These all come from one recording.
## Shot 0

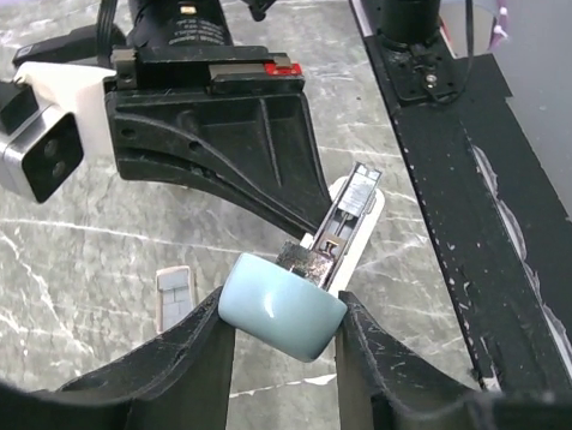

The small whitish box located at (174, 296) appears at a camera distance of 40.1 cm.
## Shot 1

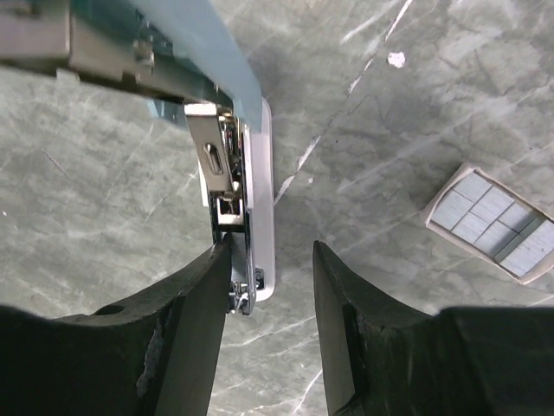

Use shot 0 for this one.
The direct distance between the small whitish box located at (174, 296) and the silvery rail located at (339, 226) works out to 22.7 cm.
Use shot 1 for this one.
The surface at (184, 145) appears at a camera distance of 15.9 cm.
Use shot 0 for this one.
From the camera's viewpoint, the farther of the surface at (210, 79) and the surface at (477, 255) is the surface at (477, 255).
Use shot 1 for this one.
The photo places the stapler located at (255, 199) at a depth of 14.8 cm.
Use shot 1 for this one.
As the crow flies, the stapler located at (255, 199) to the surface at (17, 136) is 12.7 cm.
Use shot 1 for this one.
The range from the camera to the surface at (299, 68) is 14.0 cm.
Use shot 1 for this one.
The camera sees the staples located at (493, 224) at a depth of 15.0 cm.
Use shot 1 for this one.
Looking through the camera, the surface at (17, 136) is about 16.9 cm away.
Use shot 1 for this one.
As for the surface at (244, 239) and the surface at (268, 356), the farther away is the surface at (268, 356).
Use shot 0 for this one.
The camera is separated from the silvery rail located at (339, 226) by 22.0 cm.
